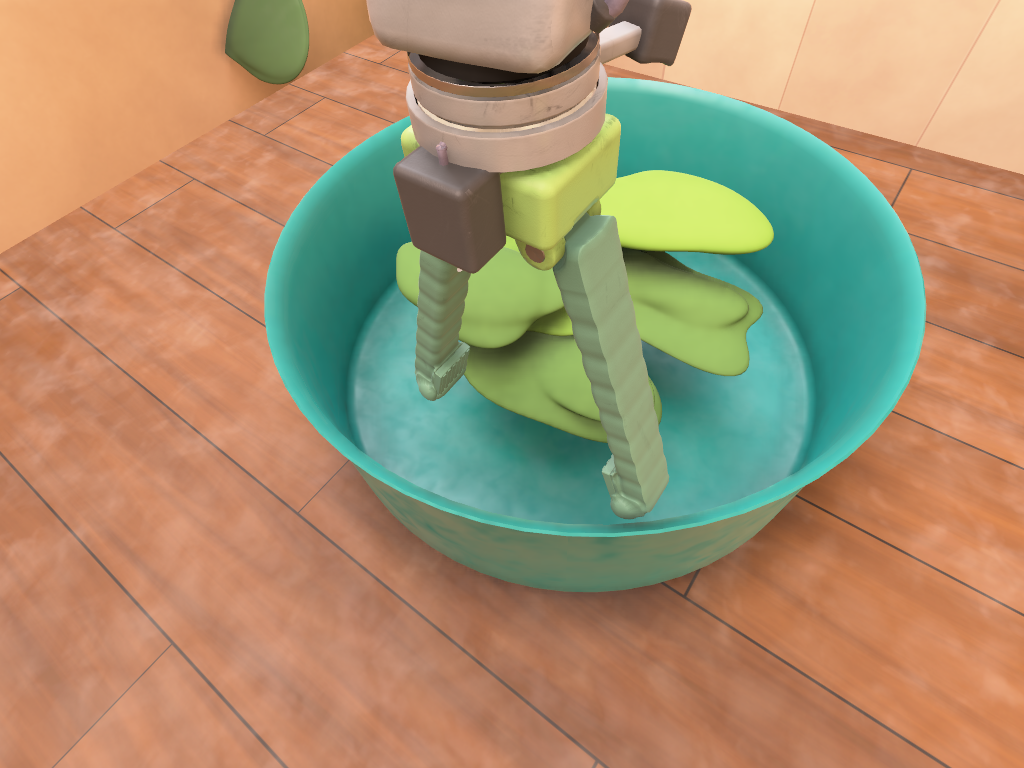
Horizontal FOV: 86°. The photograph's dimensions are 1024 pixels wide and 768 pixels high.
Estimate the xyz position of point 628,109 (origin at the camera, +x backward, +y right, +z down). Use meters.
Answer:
(-0.621, 0.131, -0.309)

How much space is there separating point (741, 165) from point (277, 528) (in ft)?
1.978

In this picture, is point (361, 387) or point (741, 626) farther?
point (361, 387)

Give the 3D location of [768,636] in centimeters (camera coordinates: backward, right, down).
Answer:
(-44.2, 20.6, 20.2)

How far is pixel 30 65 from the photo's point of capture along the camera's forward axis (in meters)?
1.248

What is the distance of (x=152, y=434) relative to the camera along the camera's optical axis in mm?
593

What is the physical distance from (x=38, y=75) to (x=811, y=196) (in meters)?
1.645

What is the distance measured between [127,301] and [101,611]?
16.01 inches

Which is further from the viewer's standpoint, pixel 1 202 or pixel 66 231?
pixel 1 202

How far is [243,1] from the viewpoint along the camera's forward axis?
150.4 centimetres

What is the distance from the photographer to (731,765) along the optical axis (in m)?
0.396

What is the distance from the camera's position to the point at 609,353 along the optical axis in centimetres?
24.7

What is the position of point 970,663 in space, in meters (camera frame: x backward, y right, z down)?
(-0.422, 0.351, 0.214)

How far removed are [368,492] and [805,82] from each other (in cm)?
160.4

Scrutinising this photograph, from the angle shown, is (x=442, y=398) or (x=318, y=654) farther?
(x=442, y=398)

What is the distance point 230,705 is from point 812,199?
26.86 inches

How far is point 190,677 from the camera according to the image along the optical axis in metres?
0.452

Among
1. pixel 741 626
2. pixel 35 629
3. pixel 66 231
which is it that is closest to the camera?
pixel 741 626

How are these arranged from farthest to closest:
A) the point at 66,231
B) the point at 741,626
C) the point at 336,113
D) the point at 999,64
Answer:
the point at 999,64 → the point at 336,113 → the point at 66,231 → the point at 741,626

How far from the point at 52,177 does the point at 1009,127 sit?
7.582 ft

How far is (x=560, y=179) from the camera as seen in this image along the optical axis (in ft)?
0.604

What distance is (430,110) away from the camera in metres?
0.177

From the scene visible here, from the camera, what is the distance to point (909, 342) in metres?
0.383
